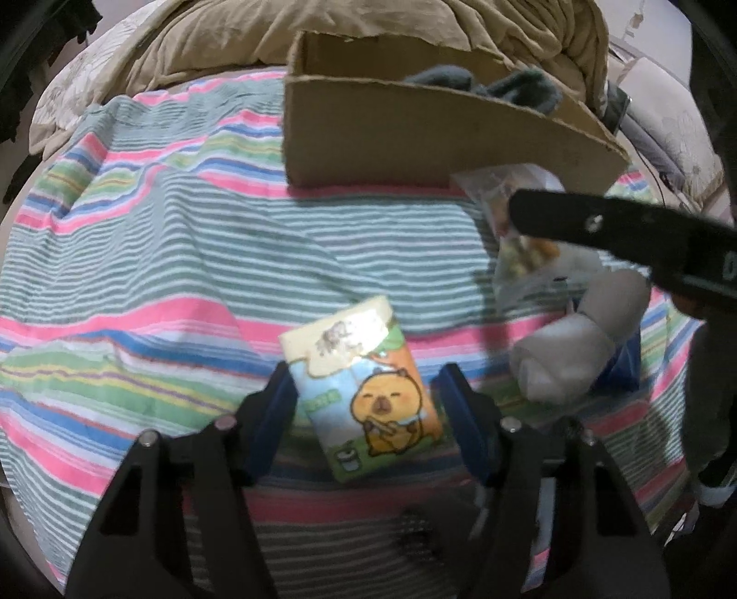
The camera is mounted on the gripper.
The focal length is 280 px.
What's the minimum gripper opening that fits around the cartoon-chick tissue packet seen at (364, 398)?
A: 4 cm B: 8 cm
A
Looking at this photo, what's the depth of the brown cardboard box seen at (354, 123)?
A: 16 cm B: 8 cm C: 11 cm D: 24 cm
C
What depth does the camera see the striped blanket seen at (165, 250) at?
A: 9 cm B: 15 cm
A
